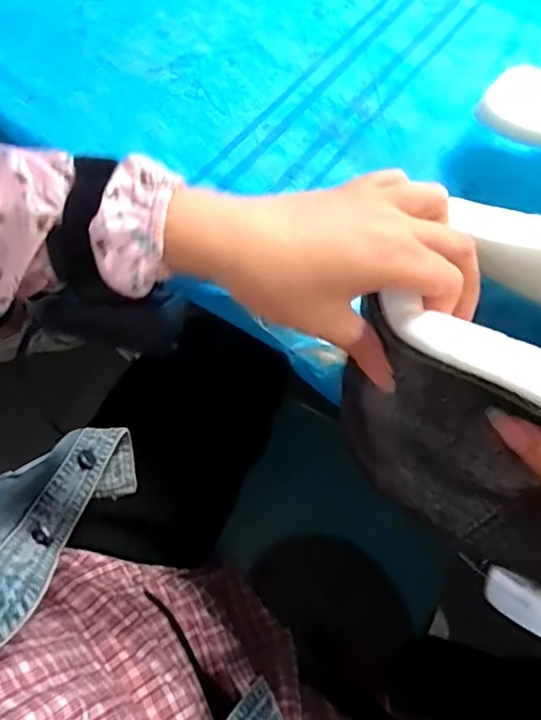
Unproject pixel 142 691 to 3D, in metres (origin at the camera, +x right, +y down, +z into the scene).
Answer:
(-0.083, 0.192, 0.379)

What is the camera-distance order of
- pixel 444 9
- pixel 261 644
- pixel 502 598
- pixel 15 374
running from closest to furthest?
pixel 502 598 → pixel 444 9 → pixel 261 644 → pixel 15 374

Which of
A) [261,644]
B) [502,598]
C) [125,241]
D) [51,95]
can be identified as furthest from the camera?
[261,644]

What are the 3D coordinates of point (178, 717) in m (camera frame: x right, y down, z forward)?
(-0.061, 0.205, 0.382)

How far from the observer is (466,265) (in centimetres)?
27.5

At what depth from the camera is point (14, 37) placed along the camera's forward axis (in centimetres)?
45.0

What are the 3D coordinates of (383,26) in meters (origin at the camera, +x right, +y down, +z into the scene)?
(0.110, -0.326, 0.485)

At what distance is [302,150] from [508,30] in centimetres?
25.1

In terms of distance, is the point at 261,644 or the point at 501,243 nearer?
the point at 501,243

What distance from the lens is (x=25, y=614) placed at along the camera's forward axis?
249mm

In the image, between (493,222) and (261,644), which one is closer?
(493,222)

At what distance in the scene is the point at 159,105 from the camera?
0.44m

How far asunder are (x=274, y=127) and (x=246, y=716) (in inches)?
16.76

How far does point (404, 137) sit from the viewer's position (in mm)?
451

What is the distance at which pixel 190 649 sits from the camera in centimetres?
46.9

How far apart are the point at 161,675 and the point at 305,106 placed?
0.43 m

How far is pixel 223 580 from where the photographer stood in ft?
2.00

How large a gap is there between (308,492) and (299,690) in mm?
166

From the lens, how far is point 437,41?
48.8 centimetres

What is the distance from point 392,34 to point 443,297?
1.156 feet

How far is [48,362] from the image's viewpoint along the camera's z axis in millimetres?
1095

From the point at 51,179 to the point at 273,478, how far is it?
471 mm
